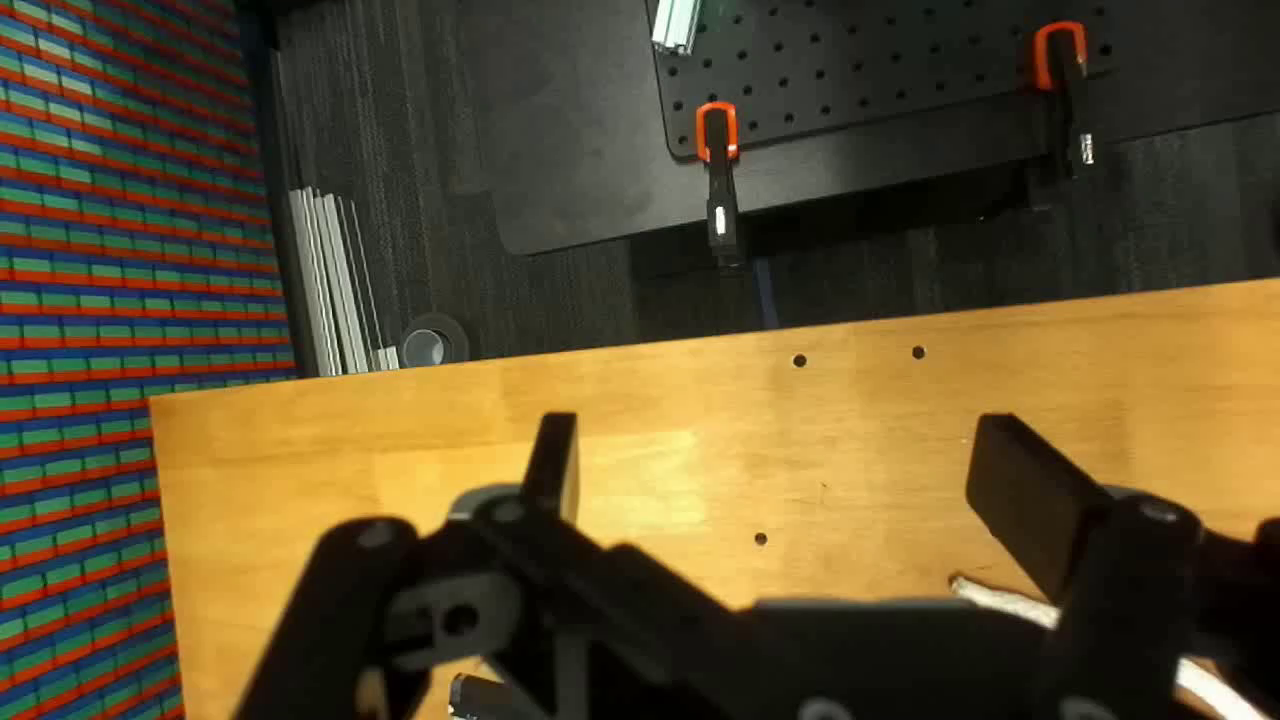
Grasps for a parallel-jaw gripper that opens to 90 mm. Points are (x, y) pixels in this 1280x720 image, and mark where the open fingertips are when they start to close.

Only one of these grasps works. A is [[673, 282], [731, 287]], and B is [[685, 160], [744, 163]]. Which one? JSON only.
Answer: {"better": "B", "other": "misses"}

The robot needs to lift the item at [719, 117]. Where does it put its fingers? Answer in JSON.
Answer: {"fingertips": [[700, 181], [744, 177]]}

